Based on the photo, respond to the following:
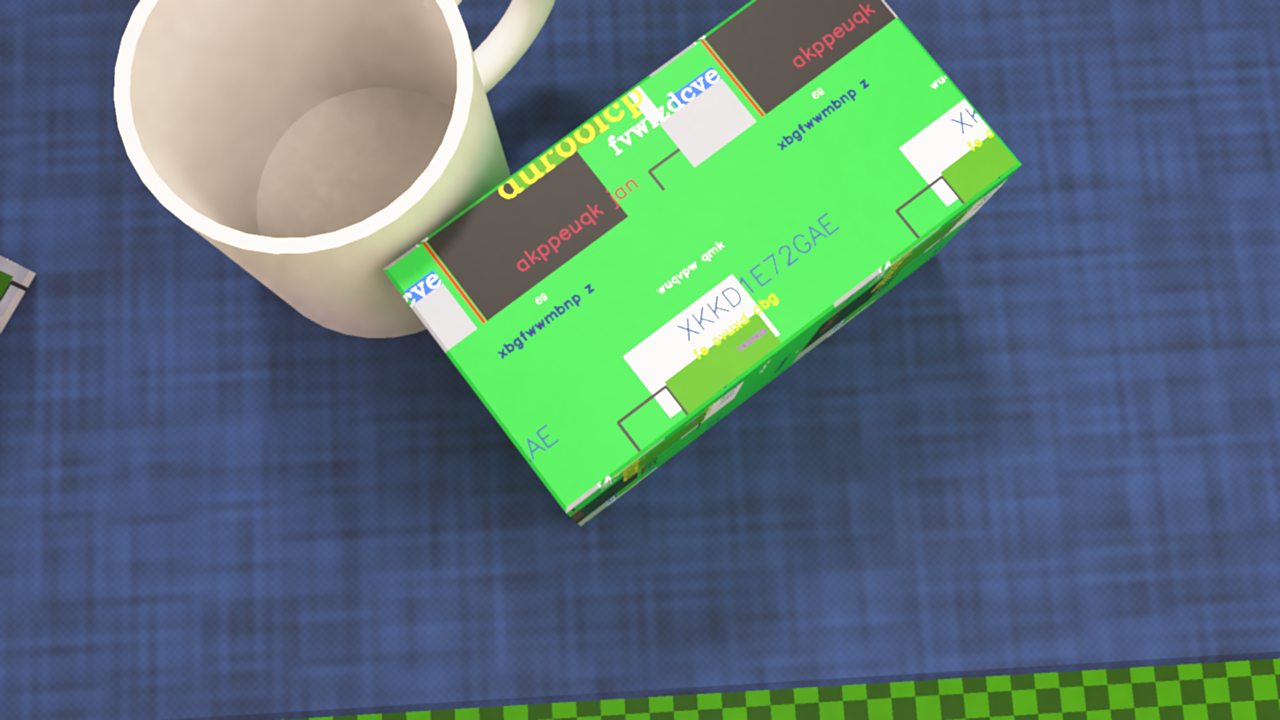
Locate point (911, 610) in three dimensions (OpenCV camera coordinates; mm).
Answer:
(70, 65, 341)

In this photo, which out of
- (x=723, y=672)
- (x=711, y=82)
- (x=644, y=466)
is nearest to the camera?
(x=711, y=82)

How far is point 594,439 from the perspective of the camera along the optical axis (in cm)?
26.7

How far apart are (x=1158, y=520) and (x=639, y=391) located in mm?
160

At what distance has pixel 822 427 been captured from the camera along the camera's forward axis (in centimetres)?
34.8

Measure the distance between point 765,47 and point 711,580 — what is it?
0.138 meters

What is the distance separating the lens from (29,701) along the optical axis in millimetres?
336

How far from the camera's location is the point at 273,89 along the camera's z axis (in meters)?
0.334

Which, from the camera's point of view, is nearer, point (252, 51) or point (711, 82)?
point (711, 82)

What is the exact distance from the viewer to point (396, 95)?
358 millimetres

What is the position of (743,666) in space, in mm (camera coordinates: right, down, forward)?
(27, 79, 338)

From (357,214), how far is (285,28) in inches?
2.26

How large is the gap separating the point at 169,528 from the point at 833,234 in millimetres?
190

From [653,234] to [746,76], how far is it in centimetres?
4.0

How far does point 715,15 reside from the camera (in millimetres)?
367

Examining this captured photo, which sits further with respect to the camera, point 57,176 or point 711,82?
point 57,176

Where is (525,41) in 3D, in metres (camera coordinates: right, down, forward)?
(-0.029, -0.081, 0.336)

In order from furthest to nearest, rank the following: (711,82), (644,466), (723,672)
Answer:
(723,672), (644,466), (711,82)

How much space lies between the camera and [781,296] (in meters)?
0.272

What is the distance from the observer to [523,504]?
1.131 feet

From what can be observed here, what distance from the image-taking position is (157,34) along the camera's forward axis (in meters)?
0.272

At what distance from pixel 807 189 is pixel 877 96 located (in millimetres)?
25

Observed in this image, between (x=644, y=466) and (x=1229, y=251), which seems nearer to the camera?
(x=644, y=466)
